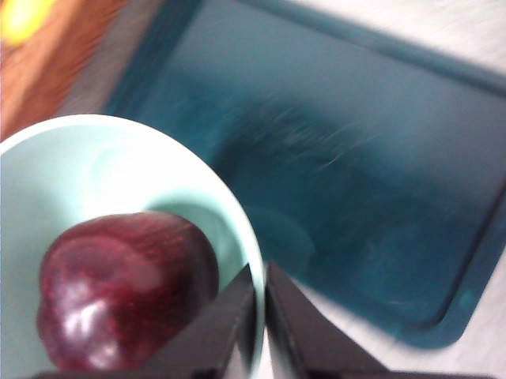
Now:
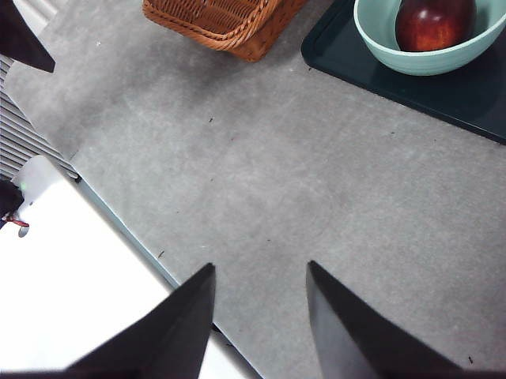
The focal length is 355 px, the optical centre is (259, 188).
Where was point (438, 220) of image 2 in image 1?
out of view
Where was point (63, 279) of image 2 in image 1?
out of view
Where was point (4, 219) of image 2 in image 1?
out of view
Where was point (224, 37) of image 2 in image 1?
out of view
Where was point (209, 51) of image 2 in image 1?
out of view
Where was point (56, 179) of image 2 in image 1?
out of view
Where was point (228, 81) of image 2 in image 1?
out of view
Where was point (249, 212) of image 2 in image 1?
out of view
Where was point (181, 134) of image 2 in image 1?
out of view
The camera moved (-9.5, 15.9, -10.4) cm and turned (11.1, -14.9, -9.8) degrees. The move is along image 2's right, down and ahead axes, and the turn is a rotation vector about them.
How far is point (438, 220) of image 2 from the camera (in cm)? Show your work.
Same point in image 1: out of view, so can't triangulate
Depth by eye ≈ 27.0 cm
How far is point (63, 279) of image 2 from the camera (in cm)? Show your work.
Same point in image 1: out of view, so can't triangulate
Depth by eye ≈ 40.0 cm
